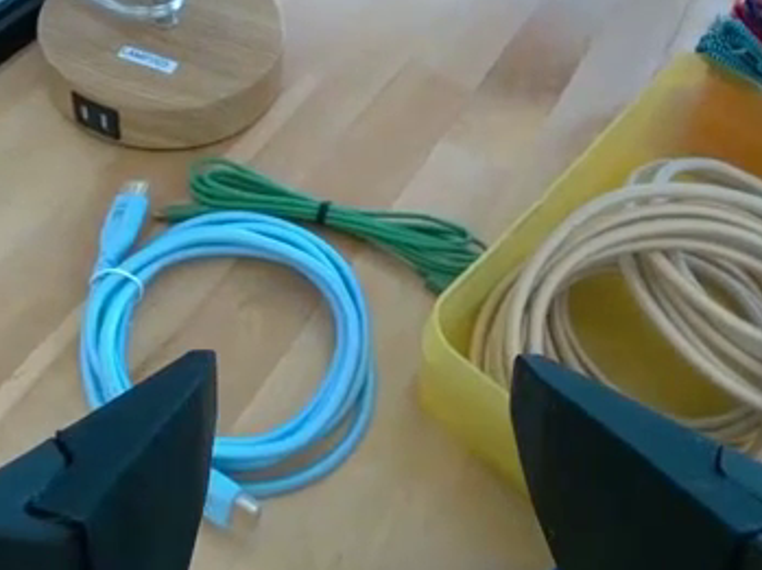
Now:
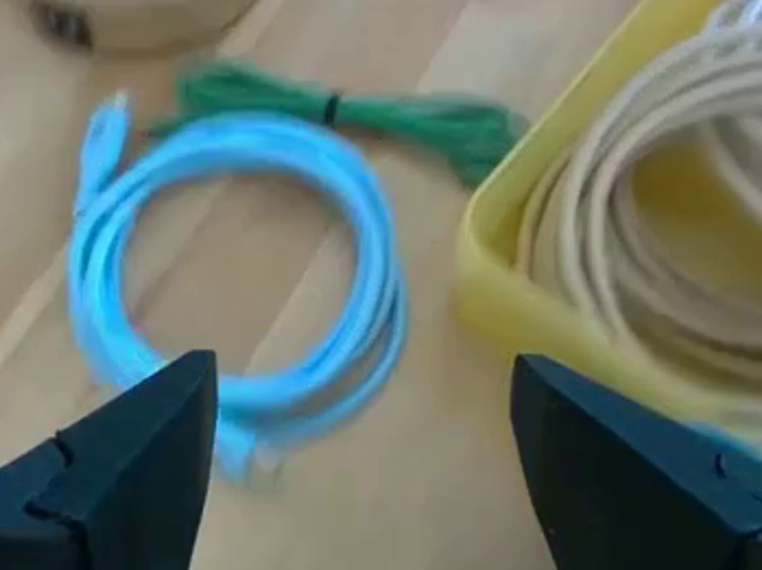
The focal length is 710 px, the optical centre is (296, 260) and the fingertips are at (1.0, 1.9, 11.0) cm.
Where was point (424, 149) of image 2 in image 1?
[398, 257]
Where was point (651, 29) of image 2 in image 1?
[587, 179]
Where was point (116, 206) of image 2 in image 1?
[129, 278]
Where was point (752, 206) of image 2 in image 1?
[661, 328]
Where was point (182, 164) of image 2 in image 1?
[190, 248]
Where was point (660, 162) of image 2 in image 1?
[591, 288]
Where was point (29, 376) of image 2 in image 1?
[35, 419]
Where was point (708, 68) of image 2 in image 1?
[629, 215]
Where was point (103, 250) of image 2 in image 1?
[115, 314]
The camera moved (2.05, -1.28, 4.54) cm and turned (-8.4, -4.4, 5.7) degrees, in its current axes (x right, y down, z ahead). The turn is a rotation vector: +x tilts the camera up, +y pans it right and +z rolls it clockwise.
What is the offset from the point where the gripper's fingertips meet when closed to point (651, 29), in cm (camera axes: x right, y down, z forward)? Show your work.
Same point in image 1: (587, 179)
Lens distortion: small
Corrected for the turn = (587, 179) rotated by (8.4, 4.4, -5.7) degrees = (648, 32)
Disparity in x = 648 - 651 = -3 px, too small to triangulate
Estimated depth ≈ 29.6 cm
Right of the camera ≈ 15.0 cm
Down from the camera ≈ -9.8 cm
Offset = (right, down, depth) - fingertips = (15.0, -9.8, 29.6) - (1.0, 1.9, 11.0) = (14.0, -11.7, 18.6) cm
If I closed now, would that point be between the fingertips? no
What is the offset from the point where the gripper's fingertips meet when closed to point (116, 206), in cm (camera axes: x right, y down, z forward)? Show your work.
Same point in image 1: (129, 278)
Lens distortion: small
Corrected for the turn = (129, 278) rotated by (8.4, 4.4, -5.7) degrees = (182, 188)
Disparity in x = 182 - 116 = 66 px
Pixels from centre = 182 - 296 = -114 px
Depth = (focal length × move right - pixels from centre × move ahead) / disparity = (710 × 2.05 - (-114) × 4.54) / 66 = (1455.5 - (-517.56)) / 66 = 1973.06 / 66 = 29.9 cm
Right of the camera = (x - centre x) × depth / focal length = (116 - 296) × 29.9 / 710 = -7.6 cm
Down from the camera = (y - centre y) × depth / focal length = (206 - 260) × 29.9 / 710 = -2.3 cm
Offset = (right, down, depth) - fingertips = (-7.6, -2.3, 29.9) - (1.0, 1.9, 11.0) = (-8.6, -4.2, 18.9) cm
If I closed now, would that point be between the fingertips? no
